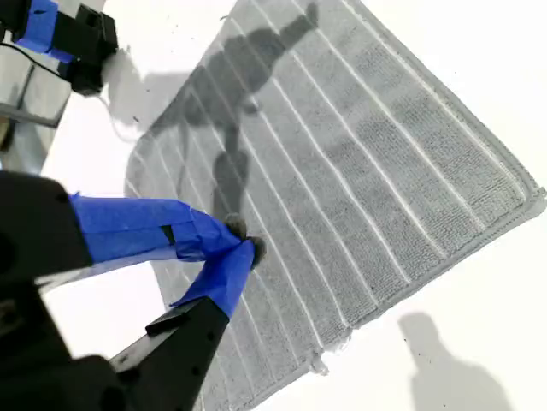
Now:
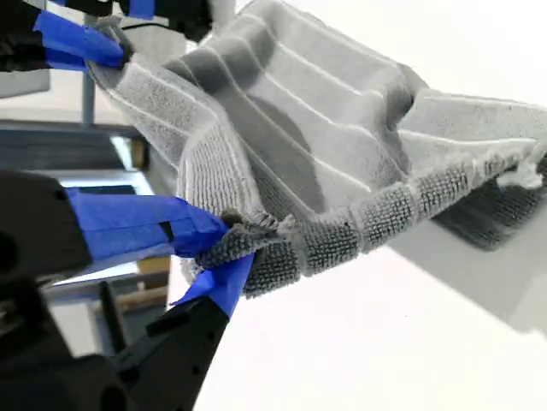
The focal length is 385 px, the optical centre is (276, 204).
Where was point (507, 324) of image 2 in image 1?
out of view
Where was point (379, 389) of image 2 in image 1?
out of view
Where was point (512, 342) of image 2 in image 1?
out of view
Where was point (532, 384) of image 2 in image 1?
out of view
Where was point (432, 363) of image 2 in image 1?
out of view
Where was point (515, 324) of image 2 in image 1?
out of view
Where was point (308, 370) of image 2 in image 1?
out of view
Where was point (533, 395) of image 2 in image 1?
out of view
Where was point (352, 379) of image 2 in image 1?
out of view
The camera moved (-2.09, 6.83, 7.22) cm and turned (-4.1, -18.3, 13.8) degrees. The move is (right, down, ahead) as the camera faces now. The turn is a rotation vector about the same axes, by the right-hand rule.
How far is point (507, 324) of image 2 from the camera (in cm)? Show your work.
Match in image 1: out of view, so can't triangulate
Depth by eye ≈ 20.9 cm
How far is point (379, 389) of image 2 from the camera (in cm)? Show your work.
Match in image 1: out of view, so can't triangulate
Depth by eye ≈ 29.7 cm
